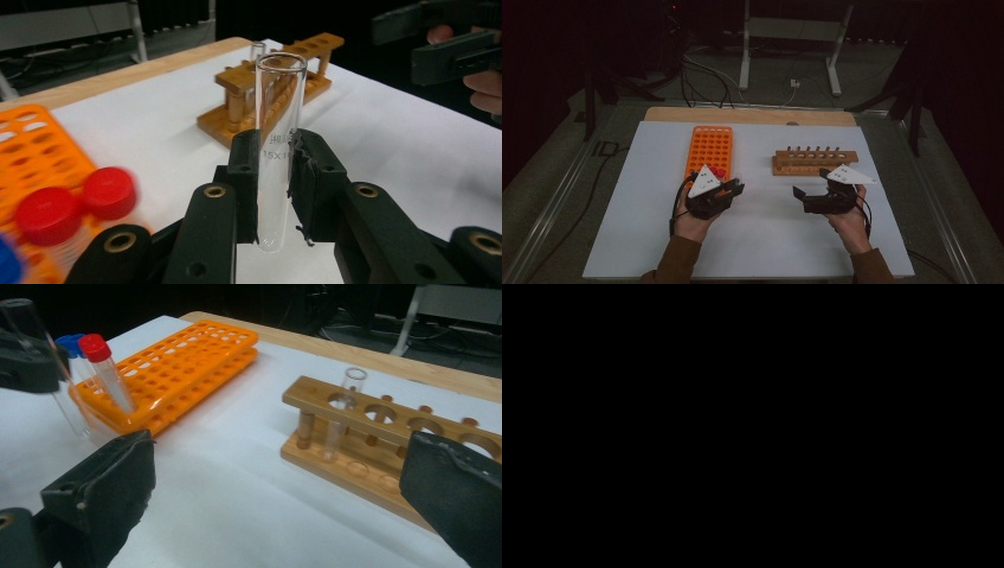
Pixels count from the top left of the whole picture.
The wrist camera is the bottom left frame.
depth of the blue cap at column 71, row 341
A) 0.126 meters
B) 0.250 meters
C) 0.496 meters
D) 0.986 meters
B

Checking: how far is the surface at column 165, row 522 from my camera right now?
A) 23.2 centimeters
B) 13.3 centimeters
A

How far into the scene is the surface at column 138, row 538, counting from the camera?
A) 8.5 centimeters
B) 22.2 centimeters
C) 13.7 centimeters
B

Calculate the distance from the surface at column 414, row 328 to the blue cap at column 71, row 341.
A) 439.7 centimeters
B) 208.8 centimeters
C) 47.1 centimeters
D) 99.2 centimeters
B

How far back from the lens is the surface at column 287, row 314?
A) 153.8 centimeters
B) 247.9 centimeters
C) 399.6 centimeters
A

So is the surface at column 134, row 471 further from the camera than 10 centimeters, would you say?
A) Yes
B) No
B

